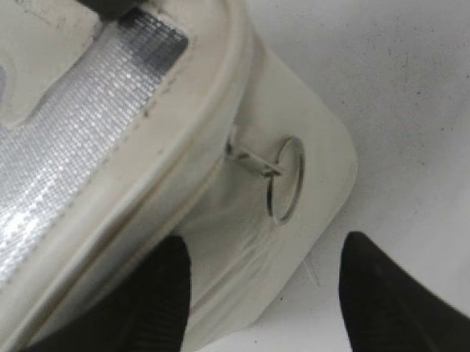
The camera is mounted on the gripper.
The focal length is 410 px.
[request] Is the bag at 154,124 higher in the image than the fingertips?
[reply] Yes.
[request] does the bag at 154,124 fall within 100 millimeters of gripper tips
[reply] Yes.
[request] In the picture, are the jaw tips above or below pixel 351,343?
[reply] Above.
